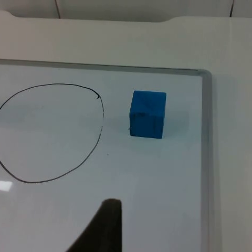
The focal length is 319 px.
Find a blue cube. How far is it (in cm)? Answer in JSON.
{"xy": [147, 113], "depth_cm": 44.2}
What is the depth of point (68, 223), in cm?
39.5
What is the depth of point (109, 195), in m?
0.418
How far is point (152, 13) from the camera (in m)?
0.734
